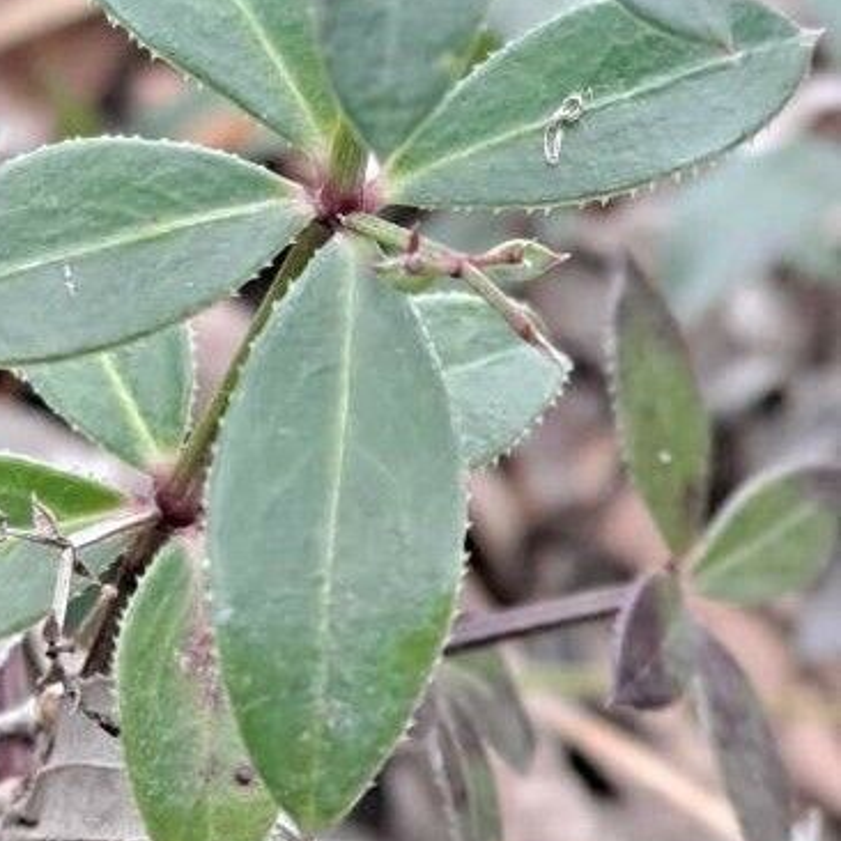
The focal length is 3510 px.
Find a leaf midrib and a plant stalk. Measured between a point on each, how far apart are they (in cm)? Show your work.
Leaf midrib: pixel (332, 527), depth ≈ 17.8 cm
Plant stalk: pixel (240, 359), depth ≈ 19.4 cm
Offset in the image plane ≈ 1.0 cm
Depth offset = 19.4 − 17.8 = 1.6 cm
Straight-line distance = √(offset in the image plane² + depth offset²) = √(1.0² + 1.6²) = 1.9 cm
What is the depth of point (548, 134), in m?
0.195
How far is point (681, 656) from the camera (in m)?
0.242
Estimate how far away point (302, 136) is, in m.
0.196
